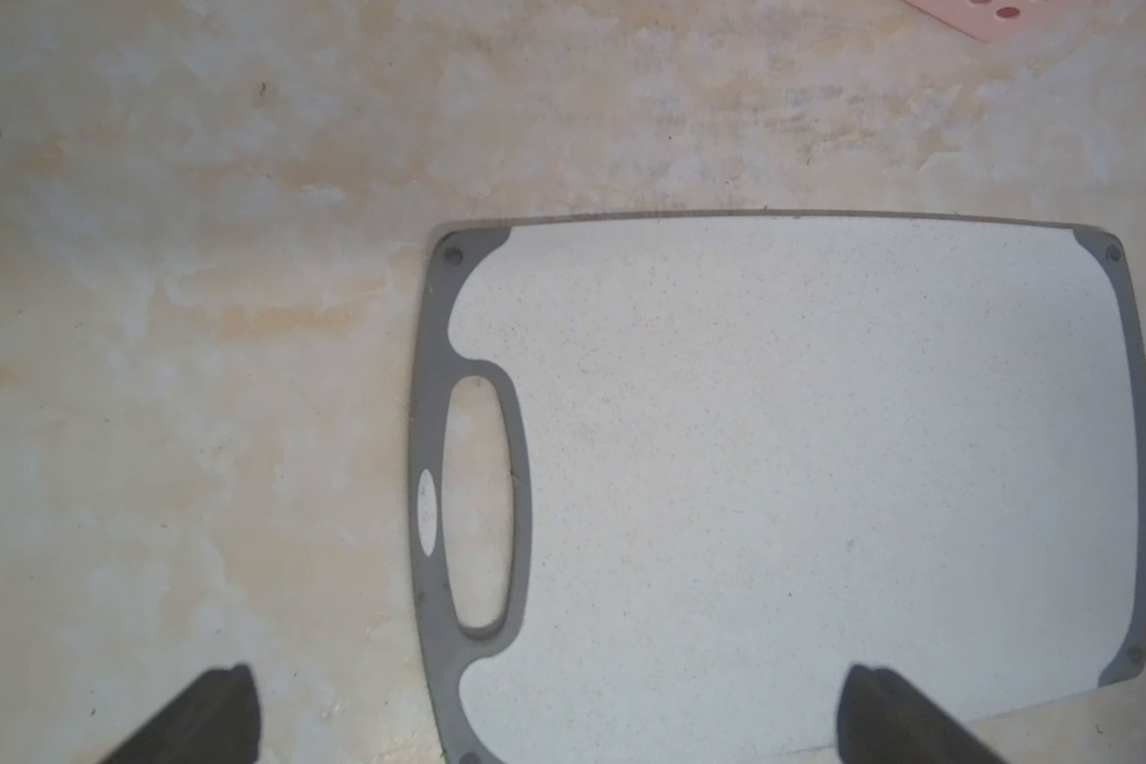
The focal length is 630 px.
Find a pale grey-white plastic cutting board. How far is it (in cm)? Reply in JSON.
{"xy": [828, 417], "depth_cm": 26.5}
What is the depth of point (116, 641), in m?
0.210
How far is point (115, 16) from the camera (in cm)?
21.7
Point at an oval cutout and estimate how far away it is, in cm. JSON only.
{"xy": [473, 474], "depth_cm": 23.5}
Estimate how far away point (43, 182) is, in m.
0.211
